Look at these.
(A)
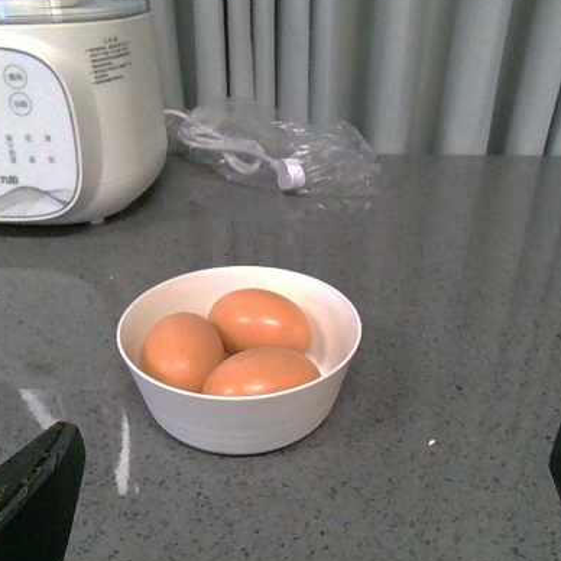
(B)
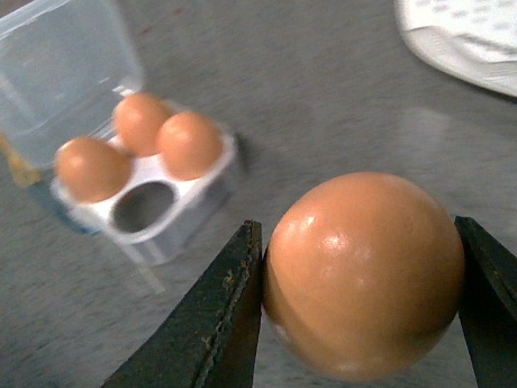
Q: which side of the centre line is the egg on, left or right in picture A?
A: left
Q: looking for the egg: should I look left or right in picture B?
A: right
